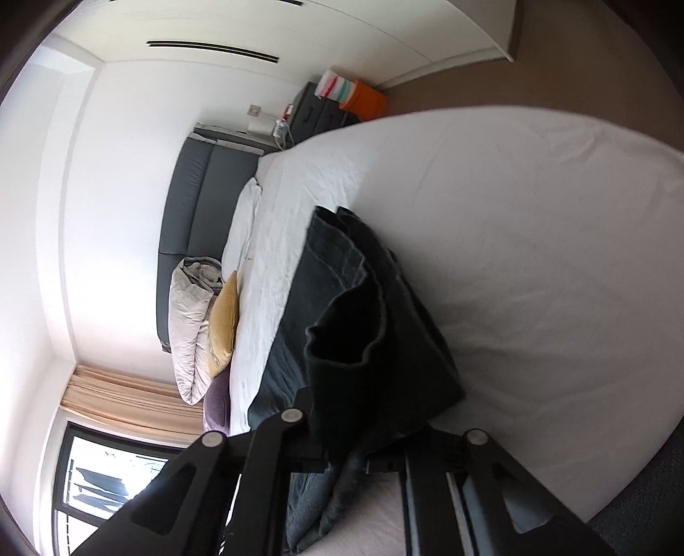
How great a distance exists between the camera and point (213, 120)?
1756mm

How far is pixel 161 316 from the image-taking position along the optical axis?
7.525 feet

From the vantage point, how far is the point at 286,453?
0.070 metres

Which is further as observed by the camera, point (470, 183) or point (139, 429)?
point (139, 429)

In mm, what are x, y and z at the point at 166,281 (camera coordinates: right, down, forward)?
(-1716, -202, 2164)

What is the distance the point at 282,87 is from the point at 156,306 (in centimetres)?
247.6

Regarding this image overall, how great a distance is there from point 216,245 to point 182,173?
0.752 metres

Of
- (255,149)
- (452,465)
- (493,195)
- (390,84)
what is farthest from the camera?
(255,149)

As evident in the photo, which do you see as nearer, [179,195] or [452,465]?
[452,465]

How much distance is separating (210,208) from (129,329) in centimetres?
181.2

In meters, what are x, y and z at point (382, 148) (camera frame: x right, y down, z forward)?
(0.035, -0.131, 0.197)

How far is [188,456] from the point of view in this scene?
0.192 ft

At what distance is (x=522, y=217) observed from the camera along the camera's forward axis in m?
0.086

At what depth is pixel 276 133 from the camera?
1784 mm

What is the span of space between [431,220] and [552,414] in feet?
0.379

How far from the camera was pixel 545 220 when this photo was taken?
7.6cm

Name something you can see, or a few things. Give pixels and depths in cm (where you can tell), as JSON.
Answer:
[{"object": "pants", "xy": [363, 342]}, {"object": "grey headboard", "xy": [192, 239], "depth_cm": 203.5}]

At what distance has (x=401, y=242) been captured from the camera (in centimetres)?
16.0
